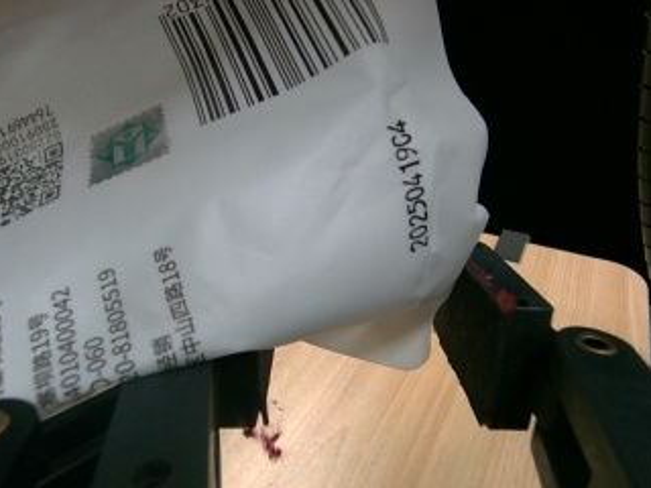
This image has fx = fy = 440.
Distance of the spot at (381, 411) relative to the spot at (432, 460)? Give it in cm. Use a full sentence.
In the real scene, the spot at (432, 460) and the spot at (381, 411) are separated by 3.5 centimeters, point to point.
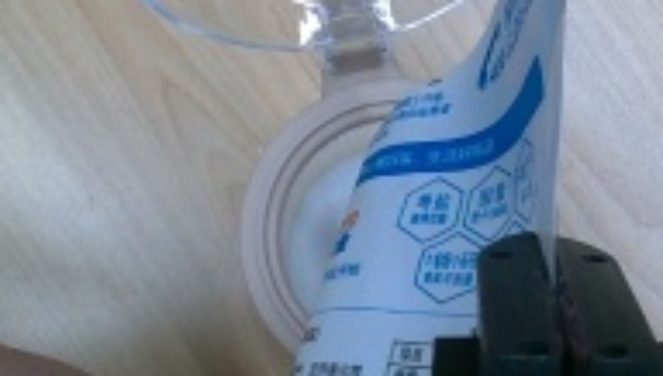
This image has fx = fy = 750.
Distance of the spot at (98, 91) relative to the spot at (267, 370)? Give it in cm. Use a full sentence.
In the real scene, the spot at (267, 370) and the spot at (98, 91) are separated by 11.9 centimeters, point to point.
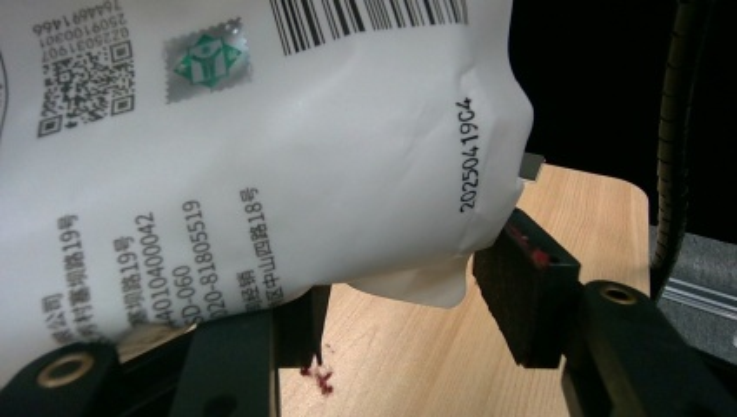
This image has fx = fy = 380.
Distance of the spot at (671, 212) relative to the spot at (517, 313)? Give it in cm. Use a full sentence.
In the real scene, the spot at (517, 313) and the spot at (671, 212) are separated by 16.5 centimeters, point to point.
